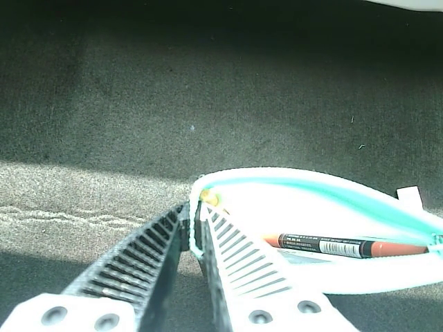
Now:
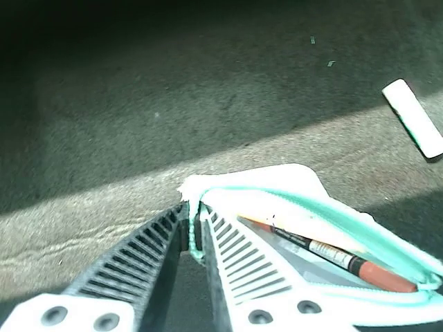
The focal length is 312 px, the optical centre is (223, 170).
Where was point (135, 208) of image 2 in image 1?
[139, 207]
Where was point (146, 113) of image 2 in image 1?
[182, 122]
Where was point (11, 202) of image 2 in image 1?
[16, 153]
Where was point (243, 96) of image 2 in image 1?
[276, 144]
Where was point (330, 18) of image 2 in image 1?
[374, 107]
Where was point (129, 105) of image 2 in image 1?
[170, 108]
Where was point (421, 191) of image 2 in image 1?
hidden
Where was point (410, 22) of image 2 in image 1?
[435, 138]
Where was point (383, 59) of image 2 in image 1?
[403, 159]
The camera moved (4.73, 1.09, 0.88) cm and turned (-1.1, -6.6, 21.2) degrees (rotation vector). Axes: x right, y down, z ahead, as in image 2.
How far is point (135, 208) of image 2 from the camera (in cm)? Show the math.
Match in image 1: (139, 207)
Lens distortion: small
Without the rotation = (139, 207) rotated by (1.1, 6.6, -21.2) degrees = (193, 221)
Parallax in x = 193 − 135 = 58 px
Pixels from centre = 193 − 223 = -30 px
Depth = (focal length × move right − pixels from centre × move ahead) ÷ parallax = (312 × 4.73 − (-30) × 0.88) ÷ 58 = (1475.76 − (-26.4)) ÷ 58 = 1502.16 ÷ 58 = 25.9 cm
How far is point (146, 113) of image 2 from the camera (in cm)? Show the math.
Match in image 1: (182, 122)
Lens distortion: small
Without the rotation = (182, 122) rotated by (1.1, 6.6, -21.2) degrees = (202, 128)
Parallax in x = 202 − 146 = 56 px
Pixels from centre = 202 − 223 = -21 px
Depth = (focal length × move right − pixels from centre × move ahead) ÷ parallax = (312 × 4.73 − (-21) × 0.88) ÷ 56 = (1475.76 − (-18.48)) ÷ 56 = 1494.24 ÷ 56 = 26.7 cm
